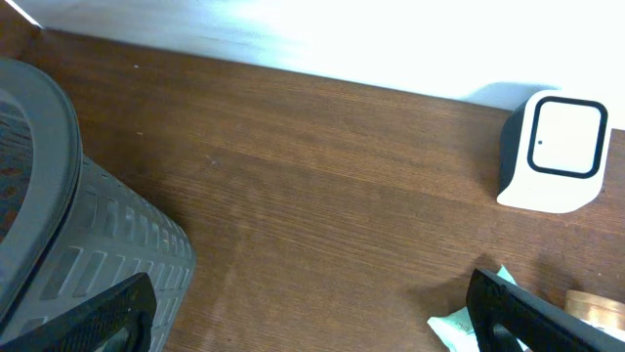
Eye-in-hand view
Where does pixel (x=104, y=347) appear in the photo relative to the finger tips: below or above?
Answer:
below
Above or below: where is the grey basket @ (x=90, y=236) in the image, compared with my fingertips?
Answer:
above
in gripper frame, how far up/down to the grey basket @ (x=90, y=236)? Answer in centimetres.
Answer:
down: 4.0 centimetres
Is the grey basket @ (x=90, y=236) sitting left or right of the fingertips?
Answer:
left
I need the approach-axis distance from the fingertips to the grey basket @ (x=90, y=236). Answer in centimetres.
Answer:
roughly 7.9 centimetres
